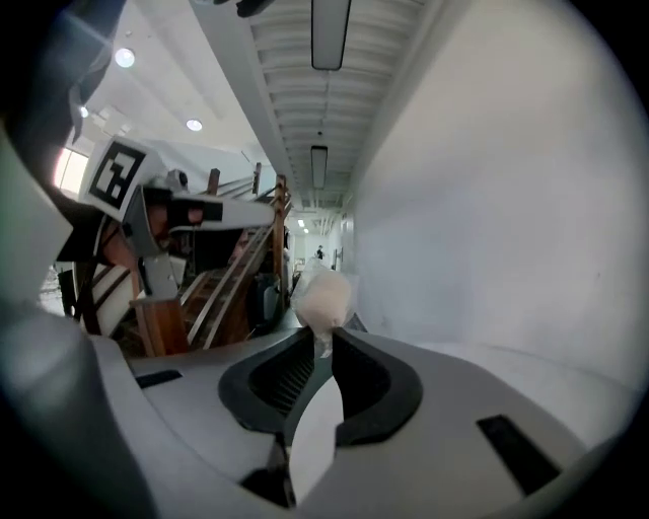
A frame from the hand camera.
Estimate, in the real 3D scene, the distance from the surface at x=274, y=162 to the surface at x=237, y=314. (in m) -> 2.11 m
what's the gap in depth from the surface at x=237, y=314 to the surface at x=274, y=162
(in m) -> 0.65 m
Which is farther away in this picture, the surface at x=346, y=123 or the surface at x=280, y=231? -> The surface at x=280, y=231
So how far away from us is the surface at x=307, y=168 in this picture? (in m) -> 2.58 m
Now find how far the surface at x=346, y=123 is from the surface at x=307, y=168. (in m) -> 1.26 m
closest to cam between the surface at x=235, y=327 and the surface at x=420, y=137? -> The surface at x=420, y=137
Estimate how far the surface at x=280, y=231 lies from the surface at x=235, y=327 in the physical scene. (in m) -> 1.63 m
